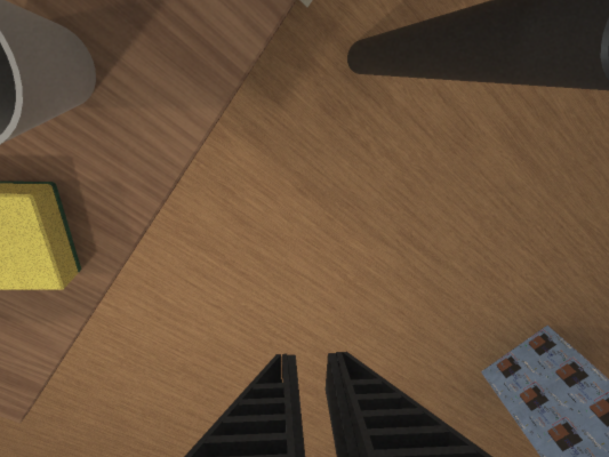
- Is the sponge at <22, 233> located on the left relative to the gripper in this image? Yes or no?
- Yes
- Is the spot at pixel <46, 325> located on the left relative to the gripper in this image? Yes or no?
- Yes
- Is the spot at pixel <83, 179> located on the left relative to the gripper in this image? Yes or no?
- Yes
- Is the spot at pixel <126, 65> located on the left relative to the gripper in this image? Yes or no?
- Yes
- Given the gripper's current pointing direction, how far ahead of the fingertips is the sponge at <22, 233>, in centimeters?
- Approximately 19.2 cm
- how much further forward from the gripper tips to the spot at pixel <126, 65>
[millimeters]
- Approximately 233 mm
